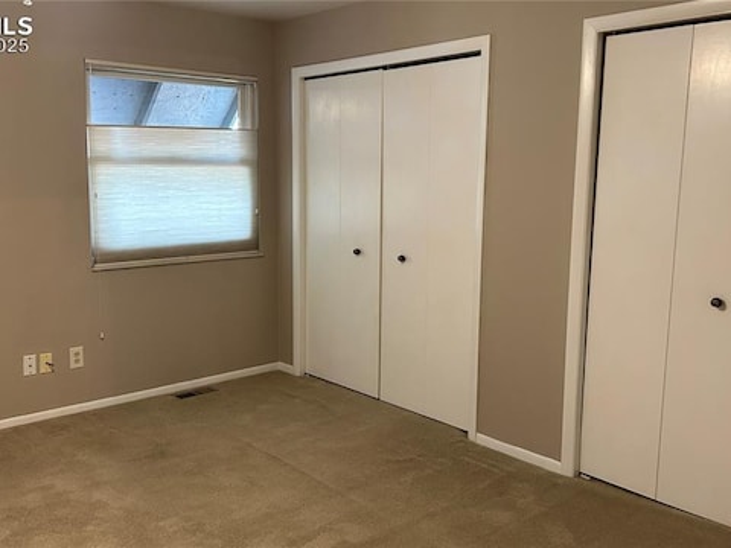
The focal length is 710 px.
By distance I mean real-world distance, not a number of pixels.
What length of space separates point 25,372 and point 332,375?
1831 millimetres

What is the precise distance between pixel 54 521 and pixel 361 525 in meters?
1.21

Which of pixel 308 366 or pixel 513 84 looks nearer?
pixel 513 84

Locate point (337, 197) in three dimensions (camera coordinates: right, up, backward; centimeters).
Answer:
(-18, 47, -436)

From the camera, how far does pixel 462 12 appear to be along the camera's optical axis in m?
3.49

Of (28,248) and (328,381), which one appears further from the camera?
(328,381)

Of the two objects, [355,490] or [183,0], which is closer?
[355,490]

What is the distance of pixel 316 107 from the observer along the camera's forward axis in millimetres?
4412

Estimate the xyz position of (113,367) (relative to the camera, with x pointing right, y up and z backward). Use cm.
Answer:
(-148, -55, -408)

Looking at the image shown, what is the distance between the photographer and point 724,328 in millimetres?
2766

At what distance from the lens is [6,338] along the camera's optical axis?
3.64 metres

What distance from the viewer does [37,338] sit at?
3750 mm

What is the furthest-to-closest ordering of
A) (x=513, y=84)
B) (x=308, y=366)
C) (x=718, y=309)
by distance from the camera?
(x=308, y=366) > (x=513, y=84) > (x=718, y=309)

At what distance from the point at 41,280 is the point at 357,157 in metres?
1.90

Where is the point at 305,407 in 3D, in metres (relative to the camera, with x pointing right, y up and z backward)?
(-0.35, -0.78, -4.11)

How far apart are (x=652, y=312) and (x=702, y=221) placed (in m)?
0.42

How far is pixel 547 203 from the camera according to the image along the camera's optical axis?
323cm

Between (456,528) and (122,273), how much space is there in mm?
2387

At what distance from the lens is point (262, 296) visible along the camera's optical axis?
4.75 meters

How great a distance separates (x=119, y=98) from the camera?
3960 mm

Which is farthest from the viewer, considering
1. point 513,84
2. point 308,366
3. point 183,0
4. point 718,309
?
point 308,366

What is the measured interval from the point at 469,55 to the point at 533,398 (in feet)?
5.56

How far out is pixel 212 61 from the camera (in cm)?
427
